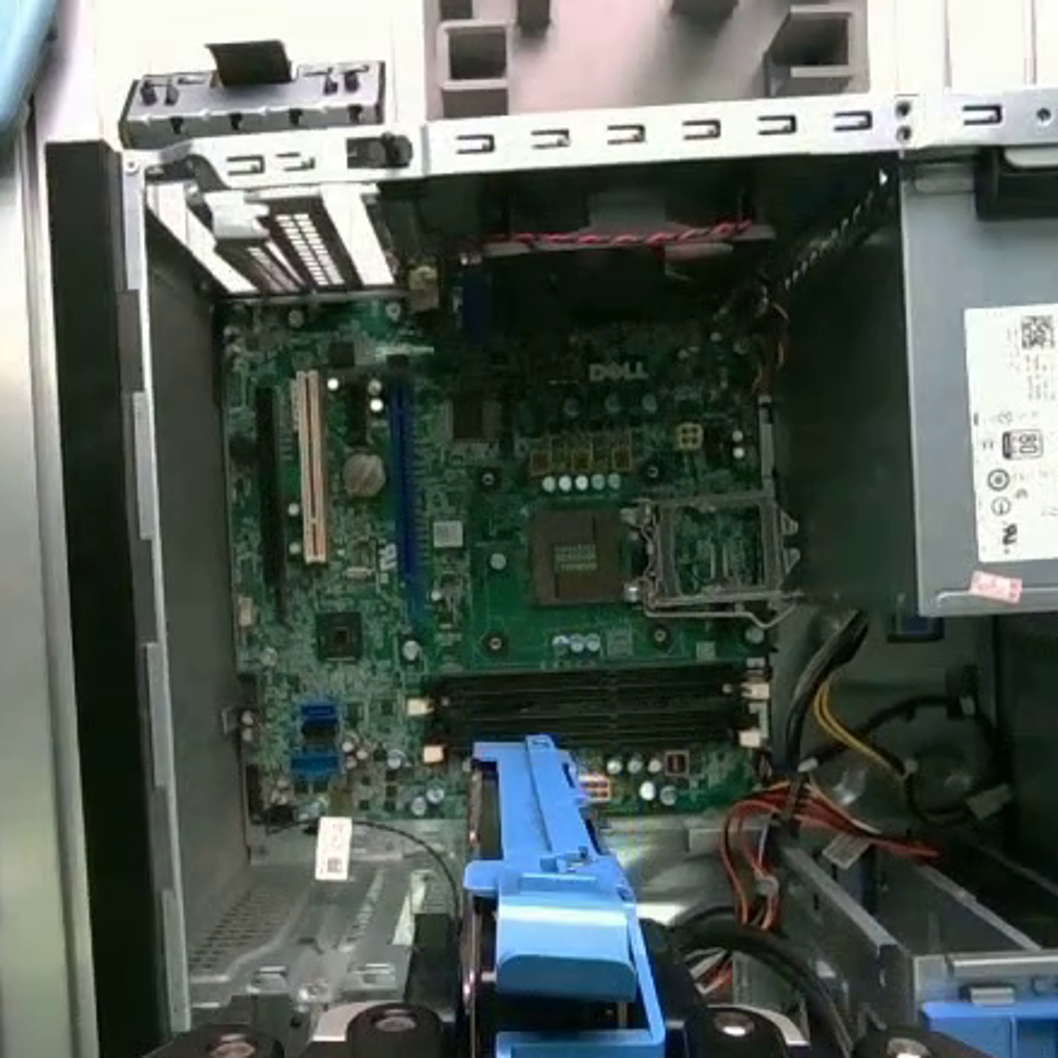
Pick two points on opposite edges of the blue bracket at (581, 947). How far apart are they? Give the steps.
Actual size ≈ 1.9 cm
Endpoints: (495, 957), (641, 941)
Size in the image = √((641 − 495)² + (957 − 941)²) = 147 px
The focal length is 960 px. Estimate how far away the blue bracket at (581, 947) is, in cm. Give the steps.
Depth = focal length × actual size / size in the image = 960 × 1.9 / 147 = 12.4 cm
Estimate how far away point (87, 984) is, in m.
0.47
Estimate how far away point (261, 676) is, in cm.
43.8
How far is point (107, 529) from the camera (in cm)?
28.3
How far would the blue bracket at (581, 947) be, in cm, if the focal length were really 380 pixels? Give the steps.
Depth = focal length × actual size / size in the image = 380 × 1.9 / 147 = 4.9 cm
